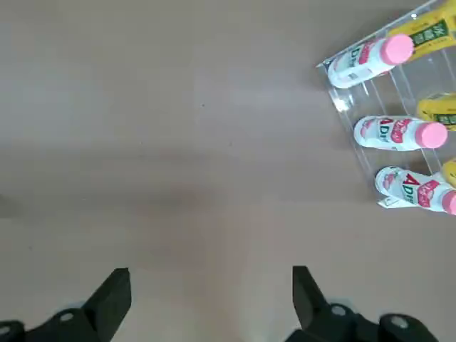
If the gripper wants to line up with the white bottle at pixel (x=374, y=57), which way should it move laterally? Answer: Right
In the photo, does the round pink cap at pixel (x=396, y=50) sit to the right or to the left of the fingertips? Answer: Right
